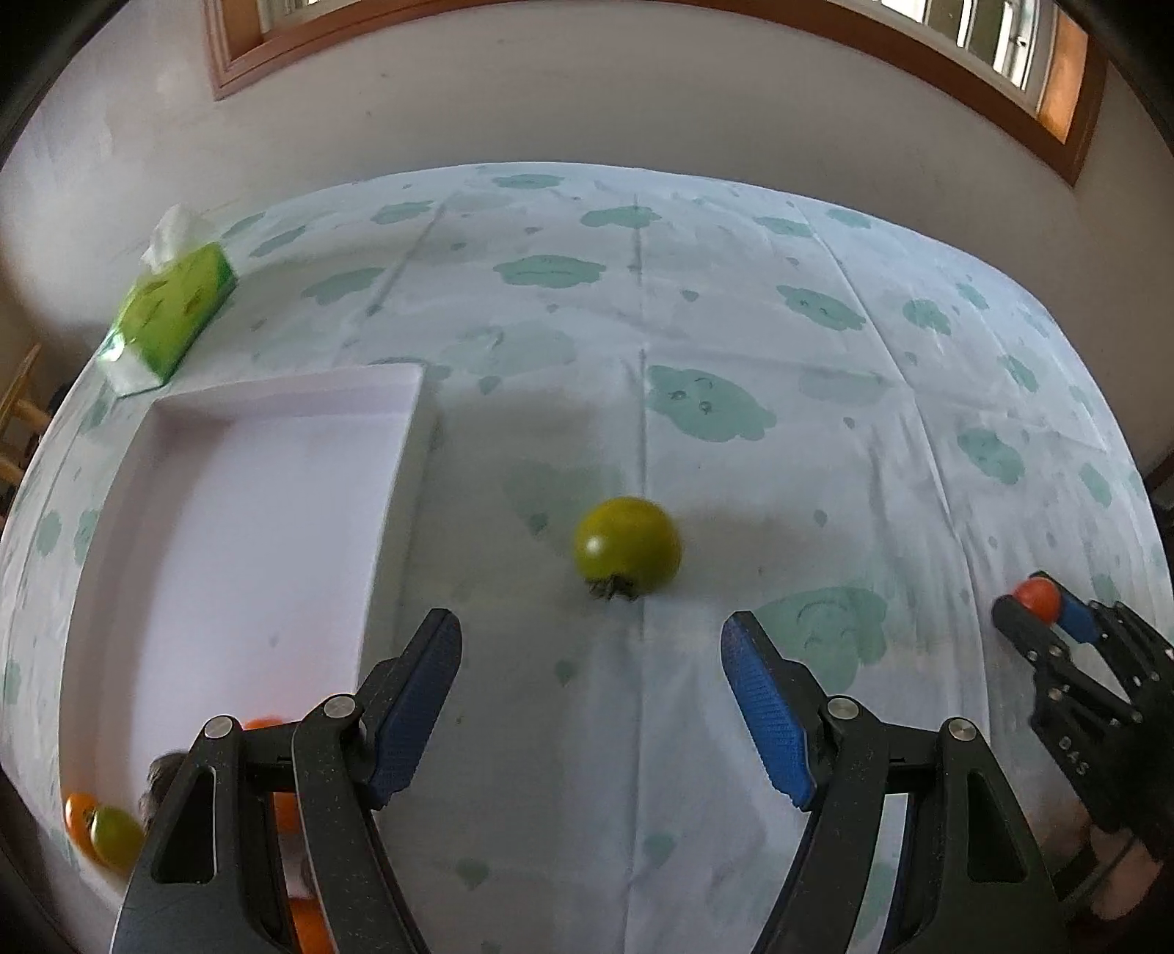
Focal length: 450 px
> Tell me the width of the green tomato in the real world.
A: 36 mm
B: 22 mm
A
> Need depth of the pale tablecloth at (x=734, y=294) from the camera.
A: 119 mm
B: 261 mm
B
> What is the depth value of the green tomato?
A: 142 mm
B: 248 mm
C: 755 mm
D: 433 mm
A
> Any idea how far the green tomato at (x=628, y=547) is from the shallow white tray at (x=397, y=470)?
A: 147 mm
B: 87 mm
B
